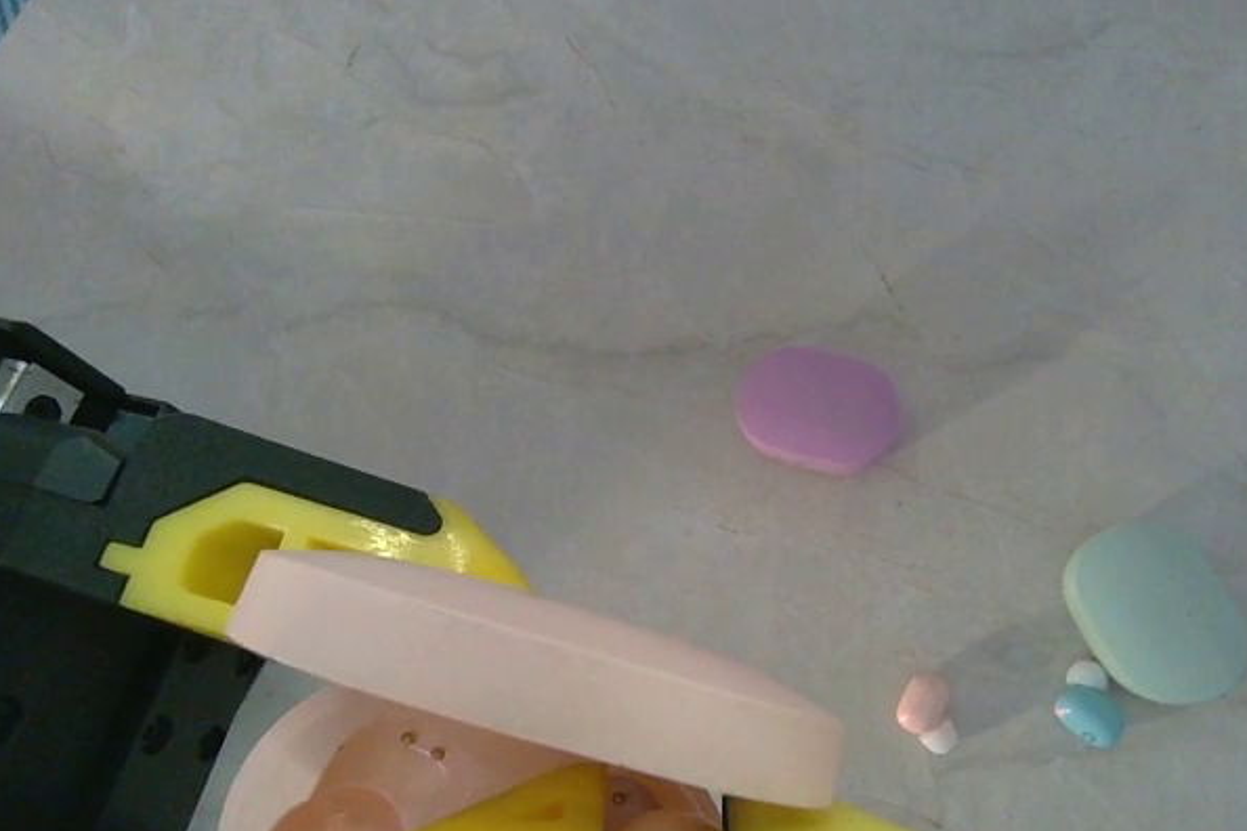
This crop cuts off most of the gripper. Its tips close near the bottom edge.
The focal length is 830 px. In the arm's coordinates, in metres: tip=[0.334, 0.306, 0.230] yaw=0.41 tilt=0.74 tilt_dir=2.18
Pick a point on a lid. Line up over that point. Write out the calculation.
Lid: pixel (475, 651)
Going straight down, the gripper lands at: (666, 813)
Error right in the image ≈ -0.008 m
Error up in the image ≈ 0.014 m
Image right, in the arm's axes = (cos(yaw), sin(yaw)) = (cos(0.41), sin(0.41)) = (0.917, 0.399)
Image up, in the arm's axes = (-sin(yaw), cos(yaw)) = (-0.399, 0.917)
Move = error right * image right + error up * image up = -0.008 * (0.917, 0.399) + 0.014 * (-0.399, 0.917) = (-0.013, 0.010) m
Target = tip + move = (0.334, 0.306) + (-0.013, 0.010) = (0.321, 0.316) m
Distance to move = sqrt((-0.013)^2 + 0.010^2) = 0.016 m
Already lined up (within 0.02 m)? 0.016 < 0.02, so yes
